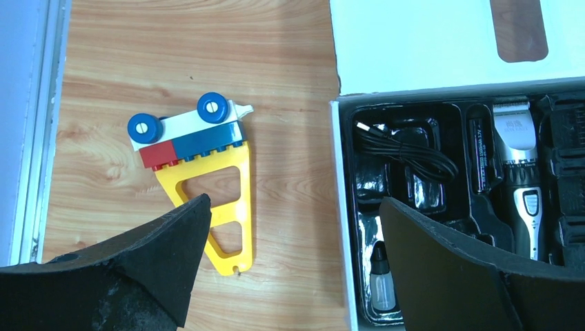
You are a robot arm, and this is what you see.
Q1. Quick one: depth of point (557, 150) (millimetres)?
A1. ~265 mm.

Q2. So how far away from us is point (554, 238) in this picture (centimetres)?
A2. ~26.4 cm.

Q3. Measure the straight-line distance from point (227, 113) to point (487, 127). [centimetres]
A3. ~23.3 cm.

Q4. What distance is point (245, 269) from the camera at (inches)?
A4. ~11.7 in.

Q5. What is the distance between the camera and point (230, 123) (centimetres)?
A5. ~27.1 cm.

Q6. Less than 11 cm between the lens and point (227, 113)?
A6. Nope.

